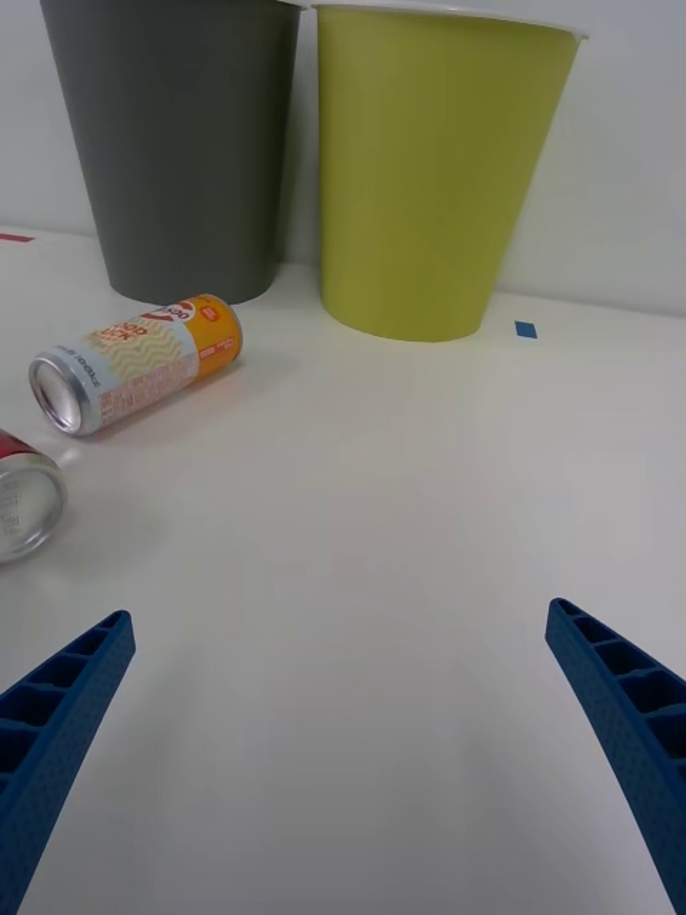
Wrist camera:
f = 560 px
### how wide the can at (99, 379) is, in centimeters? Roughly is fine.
Around 5 centimeters across.

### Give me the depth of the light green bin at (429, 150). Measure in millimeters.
Looks like 398 millimeters.

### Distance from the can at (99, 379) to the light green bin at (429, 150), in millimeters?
Roughly 278 millimeters.

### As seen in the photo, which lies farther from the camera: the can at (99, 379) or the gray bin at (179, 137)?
I'd go with the gray bin.

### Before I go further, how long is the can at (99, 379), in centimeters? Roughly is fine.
close to 14 centimeters

